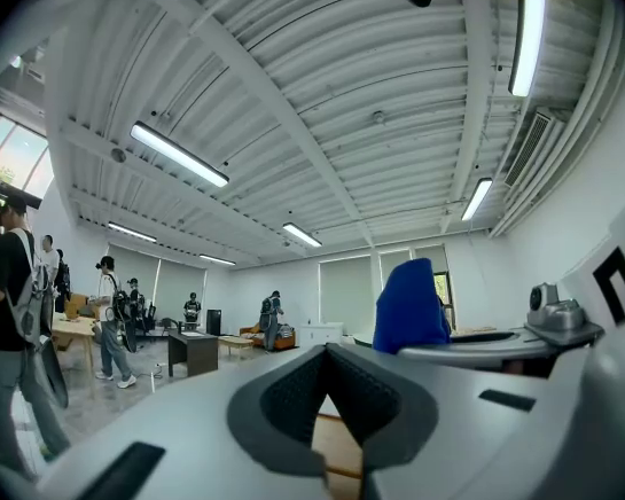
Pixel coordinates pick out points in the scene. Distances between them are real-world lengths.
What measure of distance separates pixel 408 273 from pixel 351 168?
236.9 centimetres

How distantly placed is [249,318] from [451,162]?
6219 mm

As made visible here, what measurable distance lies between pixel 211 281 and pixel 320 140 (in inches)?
225.77

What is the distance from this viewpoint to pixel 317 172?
225.8 centimetres

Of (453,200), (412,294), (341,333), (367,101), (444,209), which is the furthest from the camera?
(341,333)

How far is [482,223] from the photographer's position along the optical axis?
291.2 cm

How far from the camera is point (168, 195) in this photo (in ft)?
8.187

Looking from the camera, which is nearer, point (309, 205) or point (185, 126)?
point (185, 126)

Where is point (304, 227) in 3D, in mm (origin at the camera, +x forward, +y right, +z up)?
(3763, -176, 486)

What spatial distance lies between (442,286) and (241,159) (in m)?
4.667

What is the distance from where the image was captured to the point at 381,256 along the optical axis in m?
4.331

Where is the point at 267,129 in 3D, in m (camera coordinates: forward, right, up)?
(1.635, -0.484, 1.282)

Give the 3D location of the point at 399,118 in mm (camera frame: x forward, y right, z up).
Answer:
(1425, 860, 1359)

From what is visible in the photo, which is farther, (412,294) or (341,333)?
(341,333)

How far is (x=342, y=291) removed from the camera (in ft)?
14.865

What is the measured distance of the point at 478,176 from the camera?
1876 mm

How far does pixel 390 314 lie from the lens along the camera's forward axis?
0.387 ft

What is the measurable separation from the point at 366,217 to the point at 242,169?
231.0 centimetres

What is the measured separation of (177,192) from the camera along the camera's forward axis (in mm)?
2186

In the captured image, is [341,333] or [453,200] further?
[341,333]

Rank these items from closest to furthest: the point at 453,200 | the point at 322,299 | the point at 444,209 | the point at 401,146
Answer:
the point at 401,146 < the point at 453,200 < the point at 444,209 < the point at 322,299

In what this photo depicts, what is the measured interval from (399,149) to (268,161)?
160.6cm

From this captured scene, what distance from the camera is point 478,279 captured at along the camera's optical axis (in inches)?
114.28
